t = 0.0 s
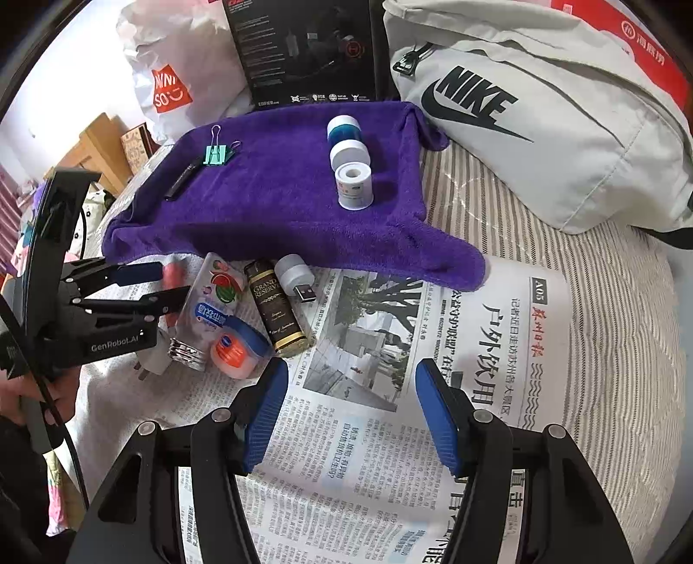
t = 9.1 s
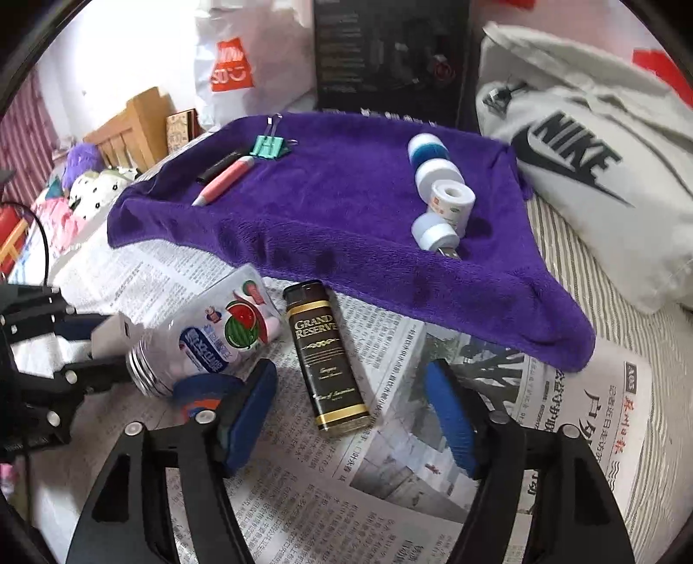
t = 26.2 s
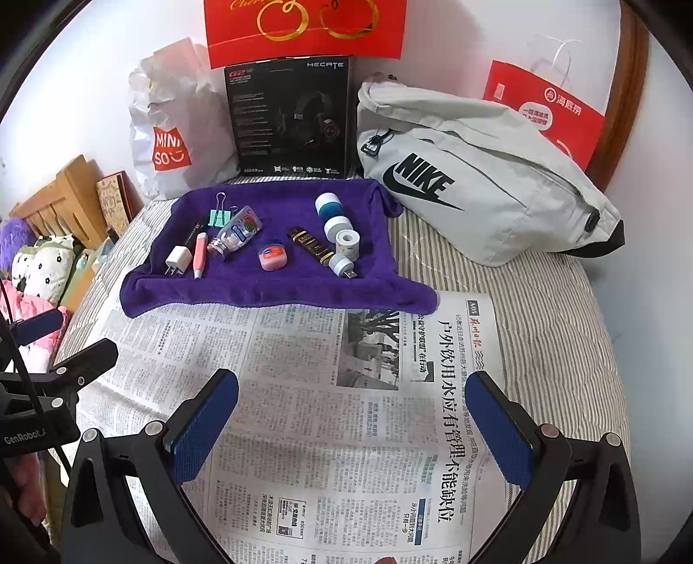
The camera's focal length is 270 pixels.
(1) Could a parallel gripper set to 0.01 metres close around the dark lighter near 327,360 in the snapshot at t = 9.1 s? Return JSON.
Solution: {"result": false}
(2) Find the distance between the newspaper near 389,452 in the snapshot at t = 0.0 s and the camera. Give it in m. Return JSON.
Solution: {"result_m": 0.134}
